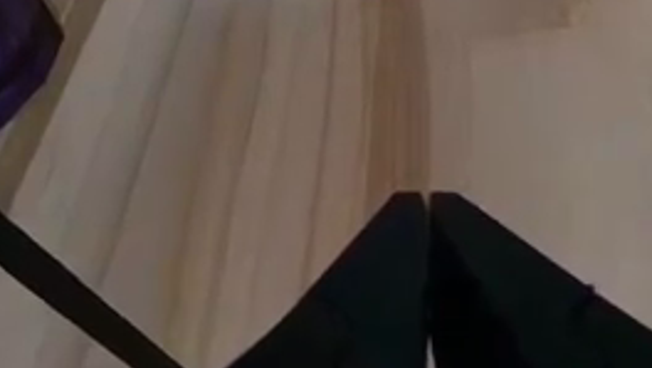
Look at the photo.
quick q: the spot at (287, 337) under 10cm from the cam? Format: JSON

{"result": true}

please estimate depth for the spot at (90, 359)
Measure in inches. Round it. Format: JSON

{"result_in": 13}

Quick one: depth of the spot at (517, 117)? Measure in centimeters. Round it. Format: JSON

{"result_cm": 34}

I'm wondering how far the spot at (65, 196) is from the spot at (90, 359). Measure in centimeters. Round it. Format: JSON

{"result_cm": 10}

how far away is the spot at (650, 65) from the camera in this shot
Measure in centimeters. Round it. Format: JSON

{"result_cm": 33}

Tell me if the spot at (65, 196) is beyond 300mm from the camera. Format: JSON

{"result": true}

